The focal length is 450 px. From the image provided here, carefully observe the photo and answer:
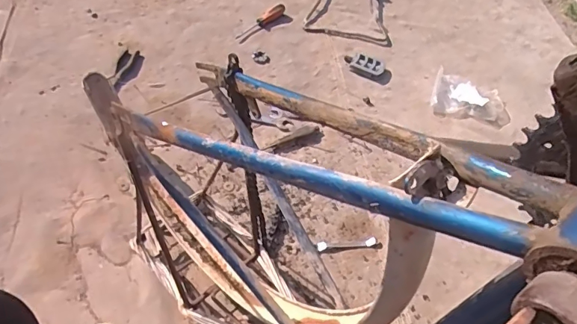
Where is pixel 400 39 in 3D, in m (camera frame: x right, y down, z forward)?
(0.319, -0.350, 1.287)

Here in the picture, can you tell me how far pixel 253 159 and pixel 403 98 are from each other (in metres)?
0.867

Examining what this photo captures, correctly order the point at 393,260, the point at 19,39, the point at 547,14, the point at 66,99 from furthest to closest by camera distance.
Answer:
the point at 547,14 > the point at 19,39 > the point at 66,99 > the point at 393,260

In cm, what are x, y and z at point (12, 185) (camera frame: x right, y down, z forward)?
(-54.3, 4.6, 86.9)

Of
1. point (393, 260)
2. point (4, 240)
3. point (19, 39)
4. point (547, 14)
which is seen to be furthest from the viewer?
point (547, 14)

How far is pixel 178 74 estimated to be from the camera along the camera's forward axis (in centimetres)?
110.3

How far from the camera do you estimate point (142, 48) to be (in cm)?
115.2

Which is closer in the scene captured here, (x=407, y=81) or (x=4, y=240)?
(x=4, y=240)

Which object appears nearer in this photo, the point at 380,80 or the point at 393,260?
the point at 393,260

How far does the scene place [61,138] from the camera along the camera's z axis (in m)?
0.966

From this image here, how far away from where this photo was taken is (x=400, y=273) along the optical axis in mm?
350

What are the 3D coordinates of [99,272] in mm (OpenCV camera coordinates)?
(-343, 201, 807)

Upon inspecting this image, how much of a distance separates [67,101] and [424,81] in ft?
2.915

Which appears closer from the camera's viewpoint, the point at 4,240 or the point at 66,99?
the point at 4,240

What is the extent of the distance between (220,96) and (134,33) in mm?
751

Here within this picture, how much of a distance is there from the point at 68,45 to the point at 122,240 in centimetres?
59.3

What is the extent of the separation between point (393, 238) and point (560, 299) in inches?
5.26

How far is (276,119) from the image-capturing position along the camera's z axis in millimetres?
1060

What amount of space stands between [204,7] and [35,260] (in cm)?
80.8

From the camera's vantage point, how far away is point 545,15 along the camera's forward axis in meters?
1.431

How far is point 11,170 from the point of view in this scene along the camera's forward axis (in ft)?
2.950

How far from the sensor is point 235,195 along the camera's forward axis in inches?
37.46

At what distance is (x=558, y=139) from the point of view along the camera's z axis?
0.904ft
